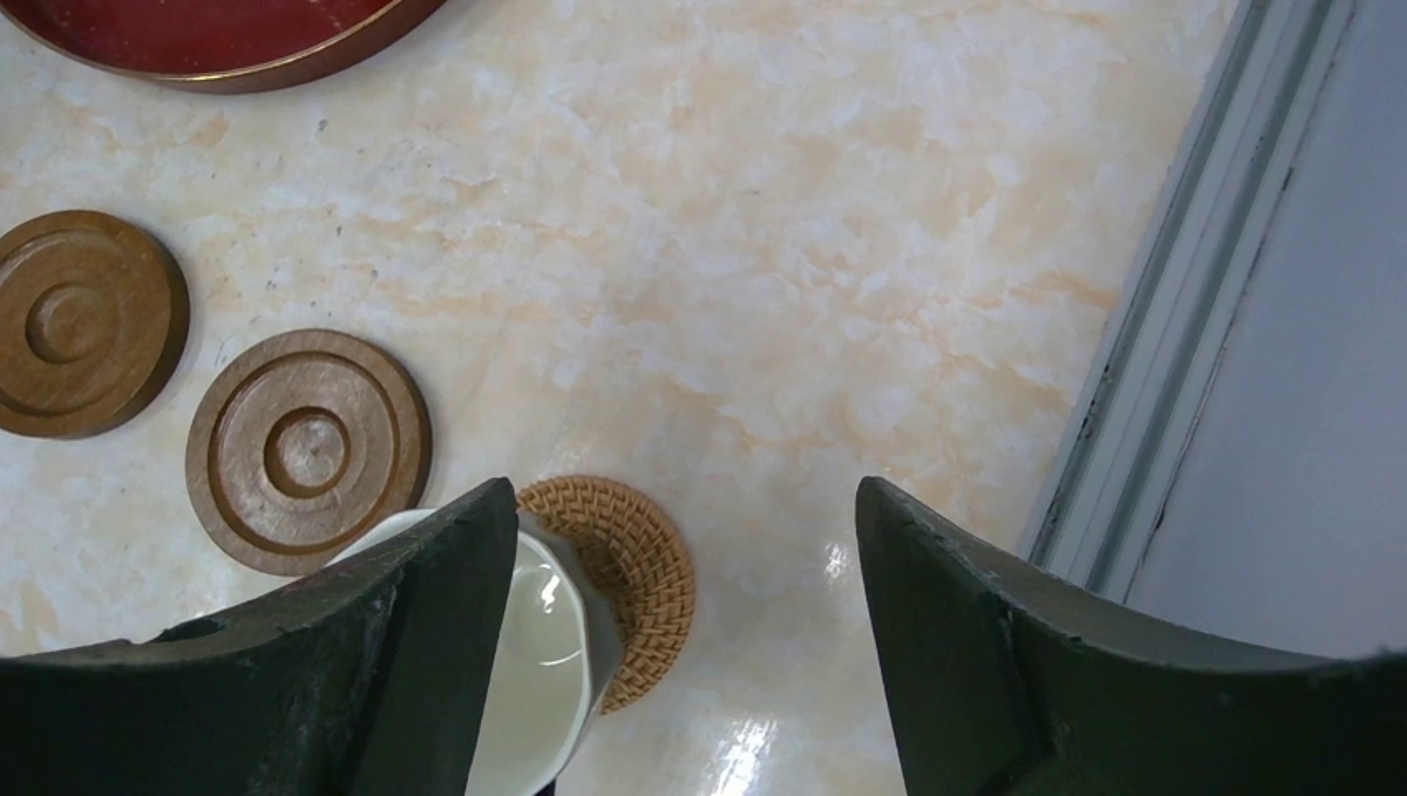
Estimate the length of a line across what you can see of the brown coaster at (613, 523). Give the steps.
Physical size ≈ 9.0 cm
Opposite edges: (582, 476), (663, 674)
Size in pixels = √((663 − 582)² + (674 − 476)²) = 214 px
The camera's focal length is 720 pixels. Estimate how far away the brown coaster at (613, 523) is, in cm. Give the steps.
Depth = focal length × physical size / size in pixels = 720 × 9.0 / 214 = 30.3 cm
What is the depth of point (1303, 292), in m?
0.32
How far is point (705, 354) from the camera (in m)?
0.32
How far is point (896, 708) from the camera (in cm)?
12.1
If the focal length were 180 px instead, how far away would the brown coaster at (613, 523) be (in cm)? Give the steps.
Depth = focal length × physical size / size in pixels = 180 × 9.0 / 214 = 7.6 cm
